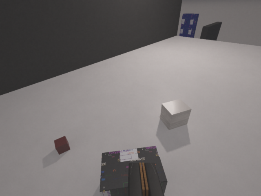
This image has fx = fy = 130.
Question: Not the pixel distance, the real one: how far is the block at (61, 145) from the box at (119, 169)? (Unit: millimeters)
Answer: 141 mm

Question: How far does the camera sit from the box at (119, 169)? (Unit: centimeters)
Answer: 17.9 cm

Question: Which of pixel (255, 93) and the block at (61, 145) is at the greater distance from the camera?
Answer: Pixel (255, 93)

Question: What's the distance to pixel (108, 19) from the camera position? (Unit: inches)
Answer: 24.5 in

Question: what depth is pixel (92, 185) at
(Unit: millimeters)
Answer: 216 mm

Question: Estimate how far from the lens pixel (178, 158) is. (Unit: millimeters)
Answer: 247 mm

